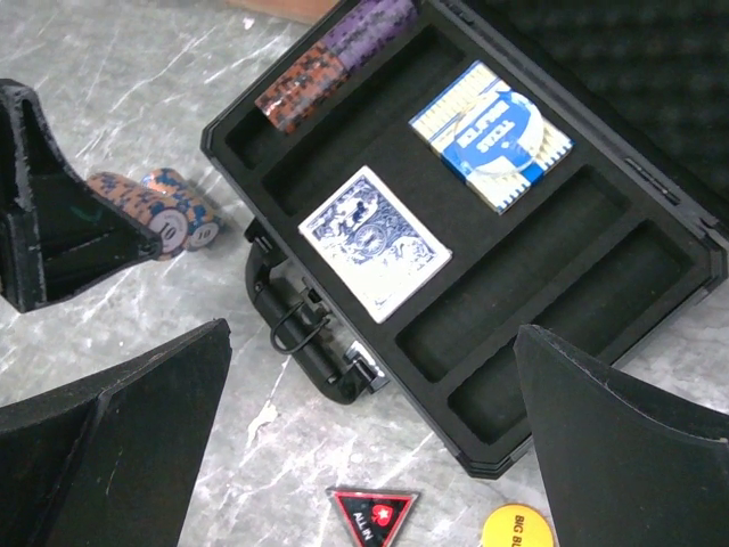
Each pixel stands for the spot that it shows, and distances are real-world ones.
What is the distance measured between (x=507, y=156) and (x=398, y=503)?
0.839 feet

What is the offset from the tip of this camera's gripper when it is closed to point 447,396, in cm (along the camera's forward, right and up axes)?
(16.7, 5.1, -6.1)

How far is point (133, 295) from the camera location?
1.484 ft

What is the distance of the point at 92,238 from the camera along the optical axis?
0.852 feet

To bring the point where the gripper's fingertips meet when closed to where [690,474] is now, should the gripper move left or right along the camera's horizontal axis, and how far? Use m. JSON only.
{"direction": "right", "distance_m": 0.040}

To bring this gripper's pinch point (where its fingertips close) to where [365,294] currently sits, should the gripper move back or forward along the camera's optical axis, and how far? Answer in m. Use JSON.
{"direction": "forward", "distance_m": 0.184}

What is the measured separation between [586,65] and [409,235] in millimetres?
163

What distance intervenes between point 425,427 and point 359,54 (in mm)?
281

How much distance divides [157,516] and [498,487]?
0.296m

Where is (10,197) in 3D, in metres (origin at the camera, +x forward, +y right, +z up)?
(0.215, -0.150, 0.032)

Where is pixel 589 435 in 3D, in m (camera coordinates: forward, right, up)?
(0.093, 0.043, -0.031)

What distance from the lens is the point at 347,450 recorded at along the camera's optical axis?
381 millimetres

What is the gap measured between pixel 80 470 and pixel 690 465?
0.295ft

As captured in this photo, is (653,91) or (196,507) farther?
(196,507)

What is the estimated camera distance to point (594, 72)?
1.040 feet

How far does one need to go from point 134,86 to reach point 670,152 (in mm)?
469

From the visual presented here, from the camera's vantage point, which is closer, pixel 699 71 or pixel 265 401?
pixel 699 71

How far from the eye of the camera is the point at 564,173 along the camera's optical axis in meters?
0.317

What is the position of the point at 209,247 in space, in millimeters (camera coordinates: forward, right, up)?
(439, -136, 22)

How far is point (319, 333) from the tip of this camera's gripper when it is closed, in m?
0.253

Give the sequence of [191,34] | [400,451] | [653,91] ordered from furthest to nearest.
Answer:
[191,34]
[400,451]
[653,91]

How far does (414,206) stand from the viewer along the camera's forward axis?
0.340m

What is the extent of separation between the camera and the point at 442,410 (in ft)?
1.037

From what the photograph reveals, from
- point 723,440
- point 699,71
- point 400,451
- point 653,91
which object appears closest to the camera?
point 723,440

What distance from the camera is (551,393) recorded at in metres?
0.115

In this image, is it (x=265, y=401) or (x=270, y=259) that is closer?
(x=270, y=259)

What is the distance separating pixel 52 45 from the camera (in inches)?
20.65
